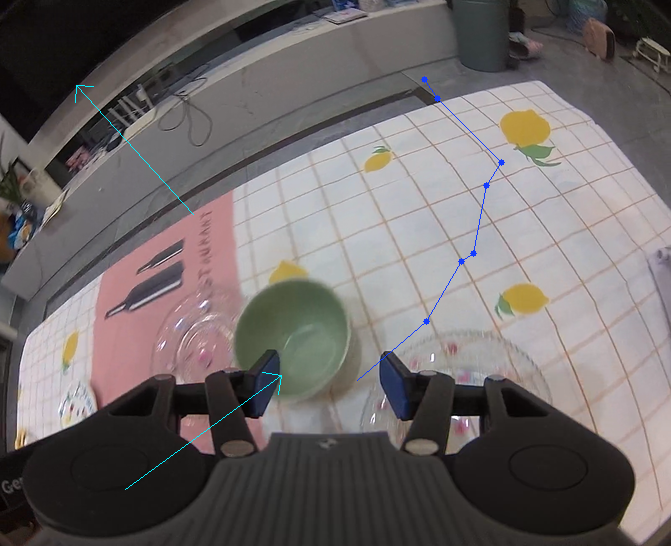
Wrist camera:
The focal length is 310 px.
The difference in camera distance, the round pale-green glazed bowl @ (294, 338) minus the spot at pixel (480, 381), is 53mm.
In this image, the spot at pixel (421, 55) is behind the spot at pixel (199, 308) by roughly 766mm.
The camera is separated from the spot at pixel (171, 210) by 1184mm.
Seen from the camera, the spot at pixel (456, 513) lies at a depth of 37mm.
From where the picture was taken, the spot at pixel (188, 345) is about 317mm away.
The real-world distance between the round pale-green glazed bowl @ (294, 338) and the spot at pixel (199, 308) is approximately 137mm.
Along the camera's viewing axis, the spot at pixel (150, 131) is 1062mm out.
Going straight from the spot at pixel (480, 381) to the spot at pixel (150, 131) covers 1419mm.
